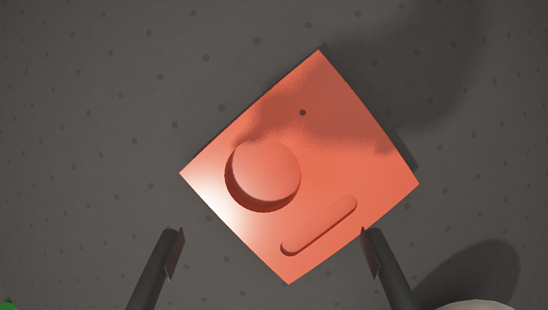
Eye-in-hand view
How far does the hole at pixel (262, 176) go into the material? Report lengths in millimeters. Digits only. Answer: 11
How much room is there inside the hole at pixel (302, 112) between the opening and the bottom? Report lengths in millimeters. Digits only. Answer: 3
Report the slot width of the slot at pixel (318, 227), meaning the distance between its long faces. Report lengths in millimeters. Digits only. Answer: 16
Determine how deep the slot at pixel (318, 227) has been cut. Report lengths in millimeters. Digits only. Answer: 4
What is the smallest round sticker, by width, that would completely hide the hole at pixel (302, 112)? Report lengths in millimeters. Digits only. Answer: 4
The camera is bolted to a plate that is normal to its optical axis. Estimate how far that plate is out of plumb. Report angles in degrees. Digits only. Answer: 80
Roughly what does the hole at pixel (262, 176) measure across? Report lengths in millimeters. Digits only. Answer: 54
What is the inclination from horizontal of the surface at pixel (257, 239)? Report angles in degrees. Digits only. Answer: 0
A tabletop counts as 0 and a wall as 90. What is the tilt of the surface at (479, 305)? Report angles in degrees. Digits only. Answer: 71
